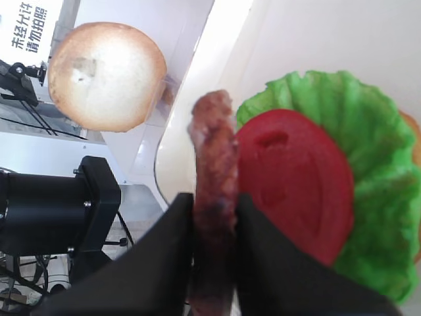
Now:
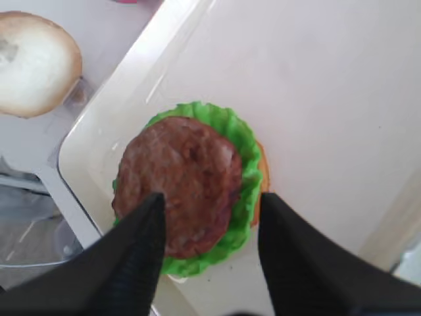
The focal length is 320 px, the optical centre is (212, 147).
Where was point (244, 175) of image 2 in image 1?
[387, 175]
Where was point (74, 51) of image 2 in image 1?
[152, 50]
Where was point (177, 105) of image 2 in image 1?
[267, 84]
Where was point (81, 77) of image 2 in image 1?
[166, 77]
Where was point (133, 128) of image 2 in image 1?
hidden
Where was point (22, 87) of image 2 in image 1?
[111, 102]
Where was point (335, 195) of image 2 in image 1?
out of view
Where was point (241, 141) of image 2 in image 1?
[373, 119]
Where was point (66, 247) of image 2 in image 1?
hidden
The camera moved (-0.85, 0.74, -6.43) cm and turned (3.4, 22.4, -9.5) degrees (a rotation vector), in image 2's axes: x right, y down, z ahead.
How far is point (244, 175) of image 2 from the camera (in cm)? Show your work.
Match in image 1: (387, 175)
Lens distortion: small
Without the rotation = (387, 175) rotated by (-3.4, -22.4, 9.5) degrees = (241, 206)
Shift in y = 206 - 175 = 31 px
Pixels from centre = 206 - 147 = 59 px
Depth = (focal length * move down - pixels from centre * move ahead) / shift = (320 * 0.74 - 59 * (-6.43)) / 31 = (236.8 - (-379.37)) / 31 = 616.17 / 31 = 19.9 cm
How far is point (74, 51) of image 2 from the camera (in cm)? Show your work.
Match in image 1: (152, 50)
Lens distortion: small
Without the rotation = (152, 50) rotated by (-3.4, -22.4, 9.5) degrees = (27, 36)
Shift in x = 27 - 74 = -47 px
Pixels from centre = 27 - 212 = -185 px
Depth = (focal length * move right - pixels from centre * move ahead) / shift = (320 * (-0.85) - (-185) * (-6.43)) / (-47) = (-272 - 1189.55) / (-47) = -1461.55 / (-47) = 31.1 cm
